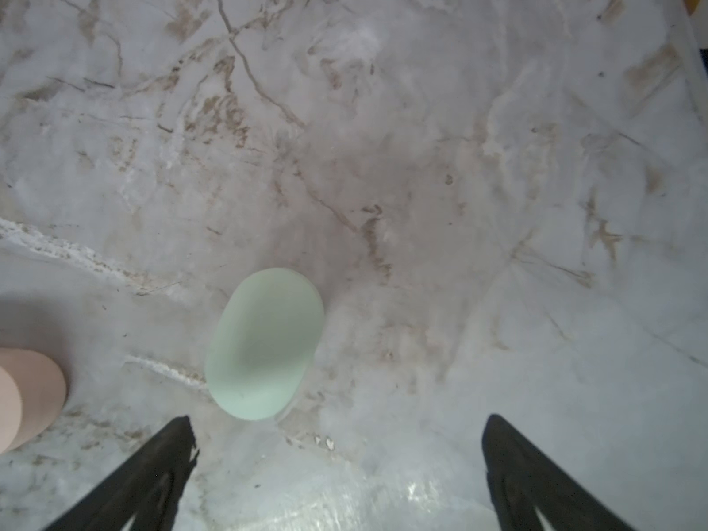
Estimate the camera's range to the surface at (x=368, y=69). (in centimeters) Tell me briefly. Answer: Seen from the camera, the surface at (x=368, y=69) lies at a depth of 14.7 cm.
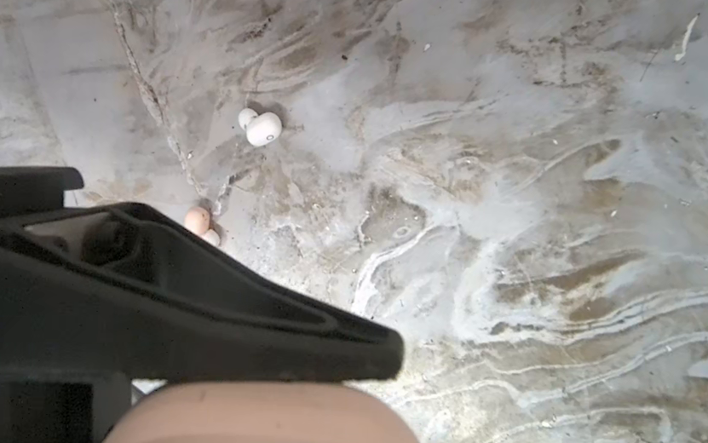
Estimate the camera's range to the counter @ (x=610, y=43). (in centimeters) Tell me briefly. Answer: Seen from the camera, the counter @ (x=610, y=43) lies at a depth of 28.1 cm.
